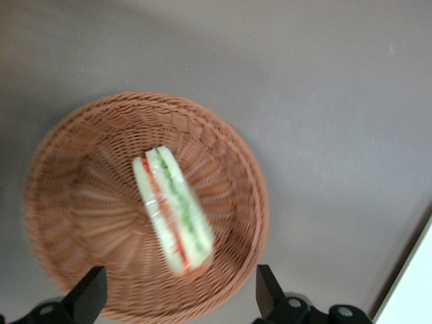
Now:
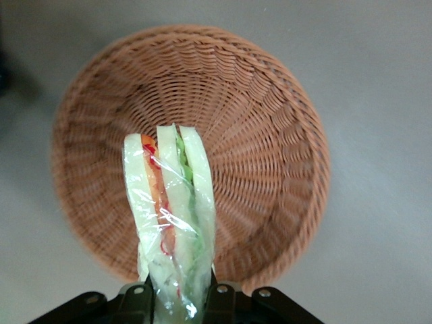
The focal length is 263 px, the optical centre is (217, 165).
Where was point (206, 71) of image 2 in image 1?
[135, 124]
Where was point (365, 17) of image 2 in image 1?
[238, 41]
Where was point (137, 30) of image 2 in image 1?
[66, 111]
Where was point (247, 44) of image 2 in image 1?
[156, 95]
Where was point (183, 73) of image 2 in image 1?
[118, 132]
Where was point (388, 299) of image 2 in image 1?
[353, 242]
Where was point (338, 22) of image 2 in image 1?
[220, 51]
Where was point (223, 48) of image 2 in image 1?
[138, 105]
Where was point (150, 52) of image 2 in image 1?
[83, 127]
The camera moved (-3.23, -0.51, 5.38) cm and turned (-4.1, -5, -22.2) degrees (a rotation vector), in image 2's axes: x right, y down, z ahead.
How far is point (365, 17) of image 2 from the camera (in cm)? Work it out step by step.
In image 1: (238, 41)
Lens distortion: small
With the camera's turn undone = (238, 41) rotated by (4.1, 5, 22.2) degrees = (314, 38)
Shift in x = 314 − 365 = -51 px
Pixels from centre = 314 − 217 = 97 px
Depth = (focal length × move right − pixels from centre × move ahead) ÷ shift = (263 × (-3.23) − 97 × 5.38) ÷ (-51) = (-849.49 − 521.86) ÷ (-51) = -1371.35 ÷ (-51) = 26.9 cm
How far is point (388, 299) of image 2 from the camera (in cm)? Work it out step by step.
In image 1: (353, 242)
Lens distortion: small
With the camera's turn undone = (353, 242) rotated by (4.1, 5, 22.2) degrees = (342, 276)
Shift in x = 342 − 388 = -46 px
Pixels from centre = 342 − 217 = 125 px
Depth = (focal length × move right − pixels from centre × move ahead) ÷ shift = (263 × (-3.23) − 125 × 5.38) ÷ (-46) = (-849.49 − 672.5) ÷ (-46) = -1521.99 ÷ (-46) = 33.1 cm
